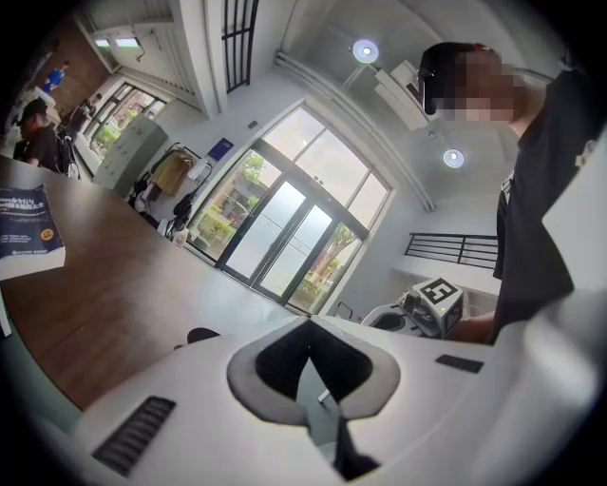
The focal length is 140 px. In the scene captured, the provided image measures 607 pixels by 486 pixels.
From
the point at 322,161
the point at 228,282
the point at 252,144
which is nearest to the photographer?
the point at 228,282

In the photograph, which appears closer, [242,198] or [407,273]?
[242,198]

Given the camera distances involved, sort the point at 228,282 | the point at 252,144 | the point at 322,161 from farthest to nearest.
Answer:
the point at 322,161 > the point at 252,144 > the point at 228,282

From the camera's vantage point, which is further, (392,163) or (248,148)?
(392,163)

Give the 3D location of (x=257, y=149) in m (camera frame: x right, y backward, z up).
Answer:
(-1.002, -2.749, 2.037)

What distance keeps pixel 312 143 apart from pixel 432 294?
3893 millimetres

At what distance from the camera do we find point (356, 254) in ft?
11.497

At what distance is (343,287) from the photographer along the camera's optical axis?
319.6 cm

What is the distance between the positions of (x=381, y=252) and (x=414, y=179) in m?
2.307

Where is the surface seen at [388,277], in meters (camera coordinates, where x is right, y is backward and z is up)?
(2.363, -3.609, -0.961)

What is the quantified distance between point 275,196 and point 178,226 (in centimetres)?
191.6

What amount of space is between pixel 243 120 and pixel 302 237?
9.361 ft

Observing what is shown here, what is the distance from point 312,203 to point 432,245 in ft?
11.381

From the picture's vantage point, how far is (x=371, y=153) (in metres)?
3.250

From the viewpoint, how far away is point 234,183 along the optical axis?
271.9cm

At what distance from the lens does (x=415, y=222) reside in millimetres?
3865

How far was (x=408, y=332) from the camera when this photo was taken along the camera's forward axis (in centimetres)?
17.5

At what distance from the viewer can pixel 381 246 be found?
348.5cm

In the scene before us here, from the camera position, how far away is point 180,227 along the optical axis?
6.298 feet

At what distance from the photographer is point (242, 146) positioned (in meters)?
2.399

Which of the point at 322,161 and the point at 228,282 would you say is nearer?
the point at 228,282

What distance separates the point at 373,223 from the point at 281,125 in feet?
11.348

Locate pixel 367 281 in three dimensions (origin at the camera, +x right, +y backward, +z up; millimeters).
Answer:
(1613, -3391, -993)
